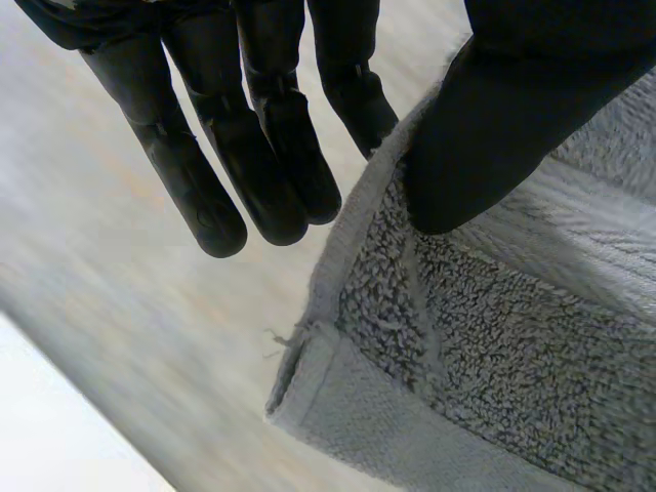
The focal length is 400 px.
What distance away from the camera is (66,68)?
52.7cm

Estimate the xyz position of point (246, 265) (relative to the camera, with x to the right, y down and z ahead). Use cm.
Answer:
(-10.5, 2.1, 51.3)

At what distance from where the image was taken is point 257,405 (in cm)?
49.4

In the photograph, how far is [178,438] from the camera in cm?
48.3

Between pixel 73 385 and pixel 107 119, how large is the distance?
33.8 cm

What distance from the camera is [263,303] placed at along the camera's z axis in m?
0.509

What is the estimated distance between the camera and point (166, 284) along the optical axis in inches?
19.80

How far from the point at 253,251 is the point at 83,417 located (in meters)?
0.281

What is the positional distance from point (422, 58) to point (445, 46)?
0.129 feet

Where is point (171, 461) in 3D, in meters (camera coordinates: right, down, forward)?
(-0.189, 0.255, 0.479)

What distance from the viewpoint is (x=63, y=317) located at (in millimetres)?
490

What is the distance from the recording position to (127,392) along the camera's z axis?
1.590 feet

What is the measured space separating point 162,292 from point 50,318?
0.448 ft

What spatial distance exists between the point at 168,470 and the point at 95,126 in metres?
0.443

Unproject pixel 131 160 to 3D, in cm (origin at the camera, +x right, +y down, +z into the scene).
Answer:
(-25.6, -11.6, 51.8)

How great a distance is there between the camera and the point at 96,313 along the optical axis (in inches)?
19.40

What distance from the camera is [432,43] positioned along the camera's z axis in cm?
56.8

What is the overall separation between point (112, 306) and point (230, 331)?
0.148m
